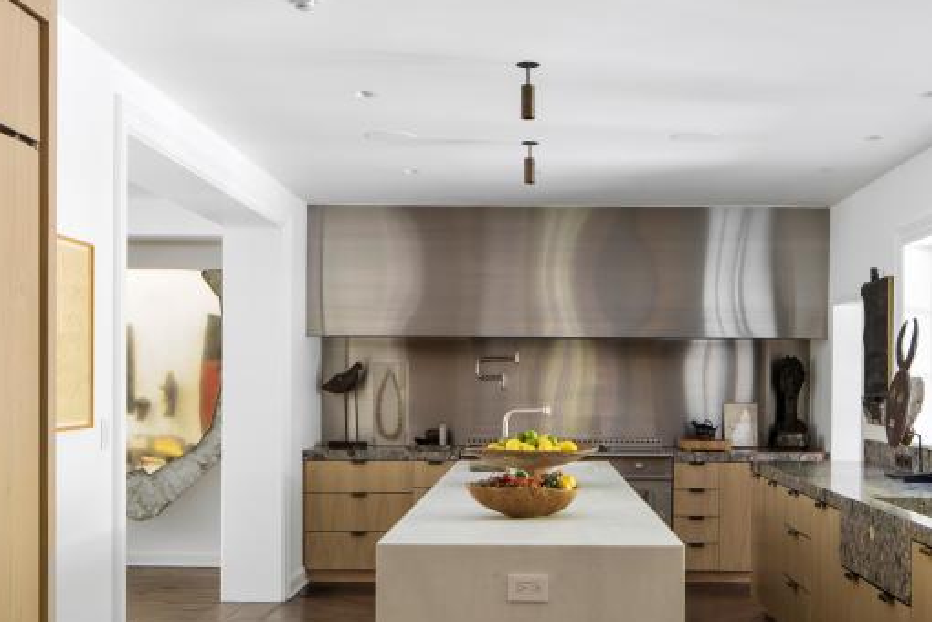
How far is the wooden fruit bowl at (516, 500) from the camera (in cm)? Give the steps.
Endpoints: (469, 491), (576, 495)
Real size ≈ 33.5 cm
Size in pixels = √((576 - 469)² + (495 - 491)²) = 107 px
Focal length ≈ 1160 px
Distance = focal length × real size / size in pixels = 1160 × 33.5 / 107 = 363.2 cm
